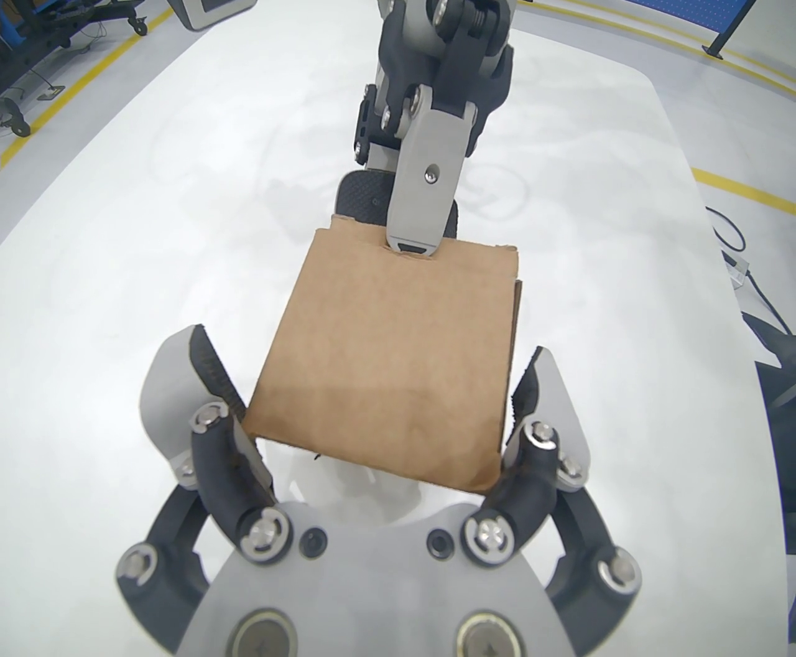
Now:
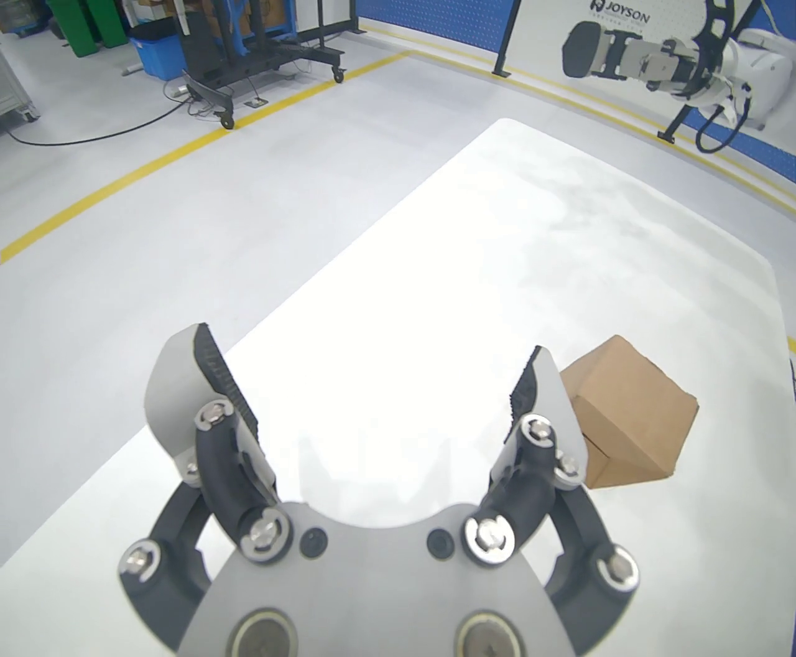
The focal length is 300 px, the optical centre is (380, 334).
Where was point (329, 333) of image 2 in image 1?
out of view
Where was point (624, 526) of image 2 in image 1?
hidden
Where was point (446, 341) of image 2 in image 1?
[149, 338]
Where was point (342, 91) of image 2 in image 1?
[151, 43]
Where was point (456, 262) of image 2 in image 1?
[173, 200]
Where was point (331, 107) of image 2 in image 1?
[139, 65]
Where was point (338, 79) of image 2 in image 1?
[141, 31]
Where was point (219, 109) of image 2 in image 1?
[6, 118]
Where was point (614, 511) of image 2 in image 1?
hidden
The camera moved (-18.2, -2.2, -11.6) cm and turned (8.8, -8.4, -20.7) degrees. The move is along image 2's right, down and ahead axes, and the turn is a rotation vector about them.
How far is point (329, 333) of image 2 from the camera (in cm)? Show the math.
Match in image 1: out of view, so can't triangulate
Estimated depth ≈ 30.4 cm
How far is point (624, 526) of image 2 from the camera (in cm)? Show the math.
Match in image 1: hidden, so can't triangulate
Estimated depth ≈ 23.9 cm
